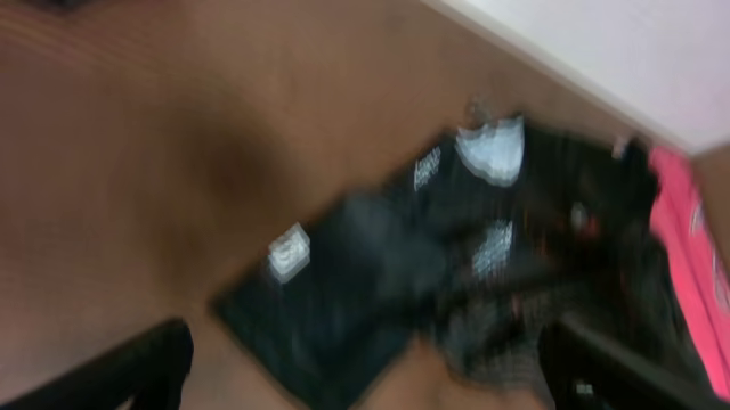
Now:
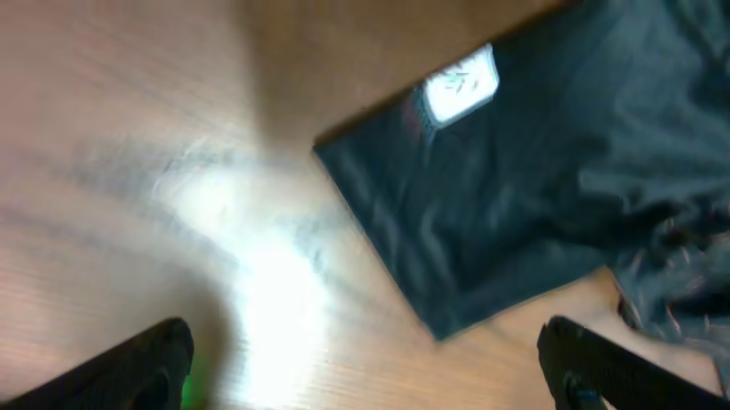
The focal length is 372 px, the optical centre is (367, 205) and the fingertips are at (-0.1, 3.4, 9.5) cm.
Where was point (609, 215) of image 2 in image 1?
[404, 305]
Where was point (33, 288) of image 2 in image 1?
out of view
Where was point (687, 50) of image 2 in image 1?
[392, 216]
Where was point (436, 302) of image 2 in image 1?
[318, 395]
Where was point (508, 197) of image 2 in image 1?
[340, 311]
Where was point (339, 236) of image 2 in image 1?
[235, 369]
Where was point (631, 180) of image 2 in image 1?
[404, 281]
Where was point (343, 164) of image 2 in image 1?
[228, 312]
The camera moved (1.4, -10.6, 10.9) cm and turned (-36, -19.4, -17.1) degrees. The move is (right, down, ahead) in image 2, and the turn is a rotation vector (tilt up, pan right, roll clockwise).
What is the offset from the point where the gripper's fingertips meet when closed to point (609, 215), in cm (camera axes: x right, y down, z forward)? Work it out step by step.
Match in image 1: (404, 305)
Lens distortion: small
With the camera's turn undone = (404, 305) rotated by (36, 19.4, 17.1) degrees = (548, 91)
Disparity in y = 91 - 215 = -124 px
Pixels from centre = 91 - 205 = -114 px
Depth = (focal length × move down - pixels from centre × move ahead) / disparity = (372 × (-10.6) - (-114) × 10.9) / (-124) = (-3943.2 - (-1242.6)) / (-124) = -2700.6 / (-124) = 21.8 cm
Right of the camera = (x - centre x) × depth / focal length = (609 - 367) × 21.8 / 372 = 14.2 cm
Down from the camera = (y - centre y) × depth / focal length = (215 - 205) × 21.8 / 372 = 0.6 cm
From the fingertips = (right, down, depth) - fingertips = (14.2, 0.6, 21.8) - (-0.1, 3.4, 9.5) = (14.3, -2.8, 12.3) cm
Would the fingertips close on that exact spot? no
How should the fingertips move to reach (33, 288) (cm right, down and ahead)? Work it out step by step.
Match in image 1: out of view, so can't triangulate
Depth by eye ≈ 18.9 cm
Right of the camera ≈ -17.2 cm
Down from the camera ≈ 4.3 cm
From the fingertips = (right, down, depth) - fingertips = (-17.2, 4.3, 18.9) - (-0.1, 3.4, 9.5) = (-17.1, 0.9, 9.4) cm
Would the fingertips close on that exact spot? no
